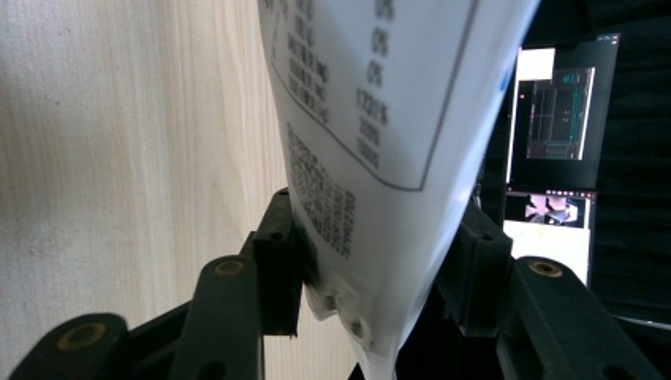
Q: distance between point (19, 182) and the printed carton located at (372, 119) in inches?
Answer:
~5.3 inches
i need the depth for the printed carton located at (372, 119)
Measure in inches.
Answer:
Depth: 1.9 inches.
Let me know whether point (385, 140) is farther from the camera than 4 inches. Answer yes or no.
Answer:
no
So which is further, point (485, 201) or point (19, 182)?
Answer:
It would be point (485, 201).
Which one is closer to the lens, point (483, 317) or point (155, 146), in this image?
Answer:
I'd say point (483, 317).
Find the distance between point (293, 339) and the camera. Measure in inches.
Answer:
It's about 12.1 inches away.
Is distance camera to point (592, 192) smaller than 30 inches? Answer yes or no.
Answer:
no
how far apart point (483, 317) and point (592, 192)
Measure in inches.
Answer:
Close to 68.4 inches.
